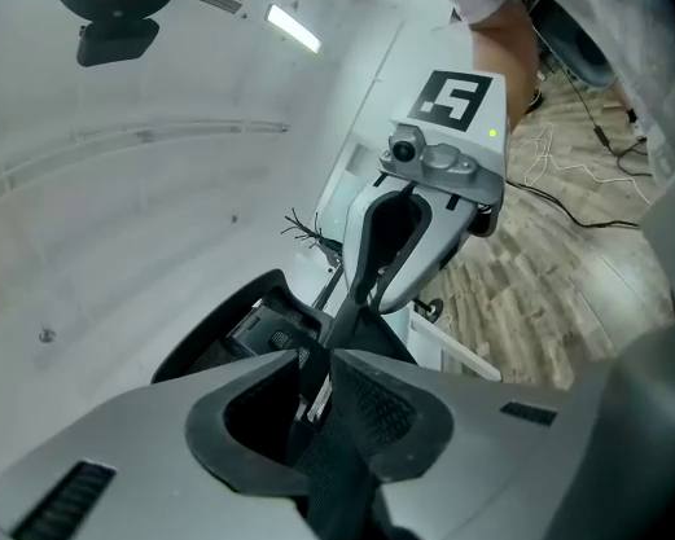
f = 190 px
How far back from the lens is pixel column 185, row 184, in feet? Tell me briefly. -> Pixel column 185, row 184 is at a depth of 8.8 ft.
What's the spatial distance between pixel column 204, row 122 and pixel column 185, row 184, in feet? Answer in a sentence. -> The actual distance between pixel column 204, row 122 and pixel column 185, row 184 is close to 3.8 ft.
How far from the camera would you say pixel column 204, row 122 is, in feet? Answer in a sentence. -> Looking through the camera, pixel column 204, row 122 is about 6.9 ft away.
Report the depth value at pixel column 194, row 106. [feet] Answer in a sentence. -> In camera coordinates, pixel column 194, row 106 has a depth of 5.9 ft.
Can you tell how far pixel column 166, row 118 is from the camera, in feet? Answer in a sentence. -> From the lens, pixel column 166, row 118 is about 5.1 ft away.
